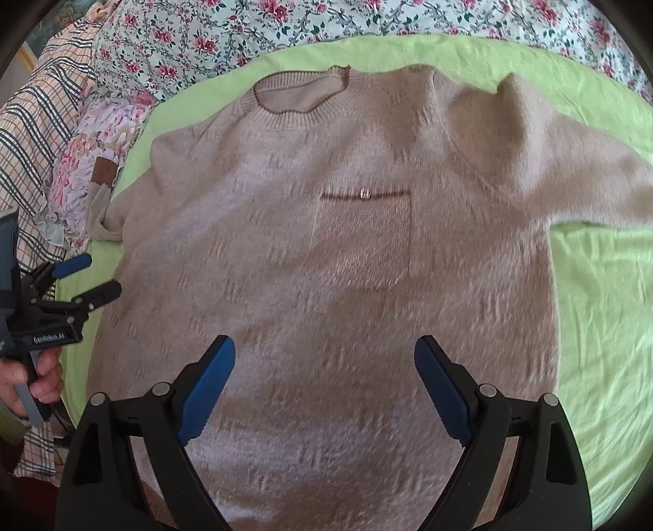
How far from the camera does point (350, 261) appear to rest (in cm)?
16.3

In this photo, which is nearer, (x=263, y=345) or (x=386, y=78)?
(x=263, y=345)

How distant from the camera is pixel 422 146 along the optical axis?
0.182 m

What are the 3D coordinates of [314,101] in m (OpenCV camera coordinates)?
(-0.010, -0.174, 0.215)

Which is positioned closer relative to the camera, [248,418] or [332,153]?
[248,418]

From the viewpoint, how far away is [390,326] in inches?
5.40

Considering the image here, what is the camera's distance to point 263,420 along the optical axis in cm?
13.2

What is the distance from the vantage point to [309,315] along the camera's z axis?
0.155 m

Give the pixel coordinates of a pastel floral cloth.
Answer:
(94, 147)

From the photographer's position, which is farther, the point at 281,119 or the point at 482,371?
the point at 281,119

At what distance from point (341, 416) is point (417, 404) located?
42 millimetres

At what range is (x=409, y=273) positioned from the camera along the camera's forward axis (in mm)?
149

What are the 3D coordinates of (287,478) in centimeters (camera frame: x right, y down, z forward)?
(-2.2, 12.5, 11.4)

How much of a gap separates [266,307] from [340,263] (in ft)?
0.183

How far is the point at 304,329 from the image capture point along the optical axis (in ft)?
0.498

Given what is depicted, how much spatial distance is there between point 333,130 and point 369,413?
8.75 inches

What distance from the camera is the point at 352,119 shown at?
8.05 inches

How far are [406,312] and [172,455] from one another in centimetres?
13.0

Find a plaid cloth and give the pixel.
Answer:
[36, 135]

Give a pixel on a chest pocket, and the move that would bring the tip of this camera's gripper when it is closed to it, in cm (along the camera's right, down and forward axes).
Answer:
(363,237), offset (2.5, -6.0, 3.9)
